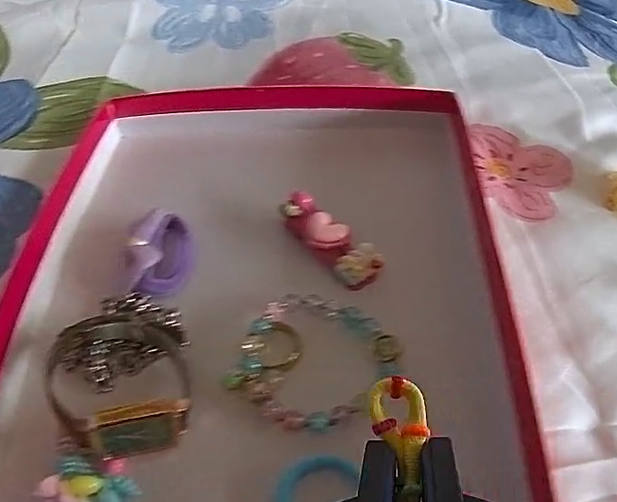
1. which is nearer, the surface at (263, 273) or the surface at (185, 20)
Options: the surface at (185, 20) | the surface at (263, 273)
the surface at (263, 273)
2. What distance is the surface at (323, 53) from the camera at?
Options: 185 centimetres | 17 centimetres | 84 centimetres | 38 centimetres
38 centimetres
3. What's the depth to the surface at (616, 493)?
Options: 17 centimetres | 116 centimetres | 62 centimetres | 33 centimetres
17 centimetres
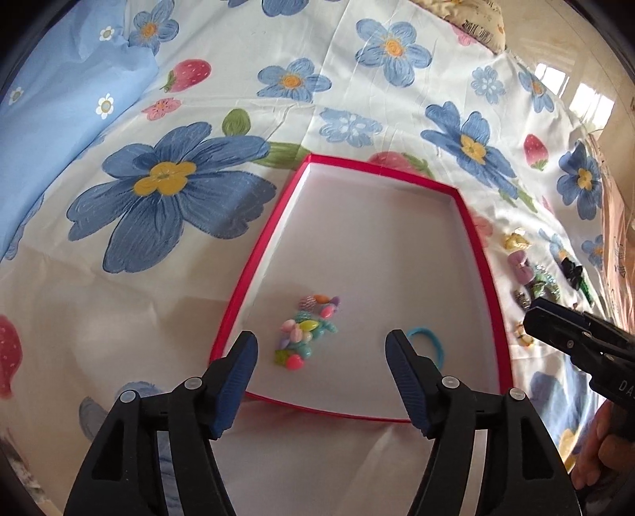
4. which is nearer, the surface at (314, 143) or the surface at (338, 158)
Options: the surface at (314, 143) | the surface at (338, 158)
the surface at (338, 158)
5. What distance is the surface at (140, 244) from the camera at?
Options: 19 centimetres | 30 centimetres
19 centimetres
6. What's the depth to the surface at (468, 158)?
Options: 66 centimetres | 42 centimetres
42 centimetres
